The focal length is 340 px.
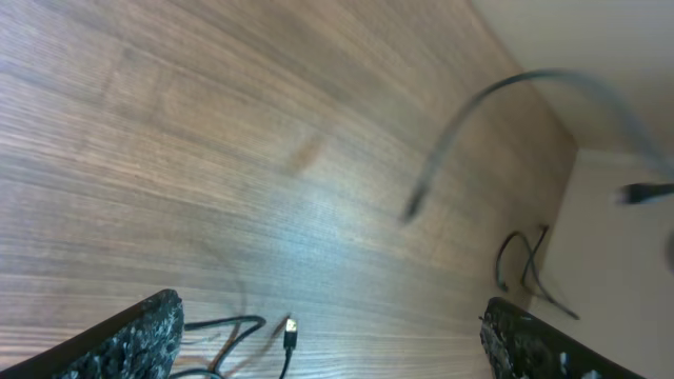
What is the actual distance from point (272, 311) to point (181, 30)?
29.1cm

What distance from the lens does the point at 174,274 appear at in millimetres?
309

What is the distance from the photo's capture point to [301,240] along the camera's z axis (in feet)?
1.28

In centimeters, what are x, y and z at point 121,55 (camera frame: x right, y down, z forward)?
(-16.5, -10.3, 25.8)

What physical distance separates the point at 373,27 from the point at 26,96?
0.33m

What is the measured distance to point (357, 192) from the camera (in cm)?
42.7

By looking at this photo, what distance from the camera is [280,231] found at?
37.0cm

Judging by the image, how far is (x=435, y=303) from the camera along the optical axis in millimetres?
579

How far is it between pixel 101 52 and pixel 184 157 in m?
0.10

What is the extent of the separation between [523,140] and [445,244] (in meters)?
0.29

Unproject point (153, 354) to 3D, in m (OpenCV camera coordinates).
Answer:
(-0.045, 0.040, 0.082)

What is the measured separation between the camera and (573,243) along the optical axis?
809 millimetres

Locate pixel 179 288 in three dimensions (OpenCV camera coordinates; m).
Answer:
(-0.147, 0.091, 0.315)

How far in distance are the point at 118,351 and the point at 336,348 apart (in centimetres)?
42.7

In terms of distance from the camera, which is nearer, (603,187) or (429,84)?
(429,84)

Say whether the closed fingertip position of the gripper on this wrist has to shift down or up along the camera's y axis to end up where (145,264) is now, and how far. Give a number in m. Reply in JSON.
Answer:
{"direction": "down", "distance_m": 0.031}

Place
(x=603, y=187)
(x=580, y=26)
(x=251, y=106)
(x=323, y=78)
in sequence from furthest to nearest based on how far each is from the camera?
1. (x=603, y=187)
2. (x=580, y=26)
3. (x=323, y=78)
4. (x=251, y=106)

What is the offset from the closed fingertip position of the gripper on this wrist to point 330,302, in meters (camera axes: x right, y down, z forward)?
(-0.009, 0.108, 0.337)

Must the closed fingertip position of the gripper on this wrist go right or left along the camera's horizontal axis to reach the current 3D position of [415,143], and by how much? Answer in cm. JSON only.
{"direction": "right", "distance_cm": 10.9}

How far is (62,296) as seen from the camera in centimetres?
26.1

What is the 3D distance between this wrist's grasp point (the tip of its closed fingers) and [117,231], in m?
0.26

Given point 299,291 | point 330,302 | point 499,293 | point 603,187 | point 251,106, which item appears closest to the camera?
point 251,106

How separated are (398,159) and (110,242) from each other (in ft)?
1.10

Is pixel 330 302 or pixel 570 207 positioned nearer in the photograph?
pixel 330 302

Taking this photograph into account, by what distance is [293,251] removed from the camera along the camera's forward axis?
0.39m

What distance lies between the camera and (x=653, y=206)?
2.389ft

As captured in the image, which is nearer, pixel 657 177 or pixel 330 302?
pixel 330 302
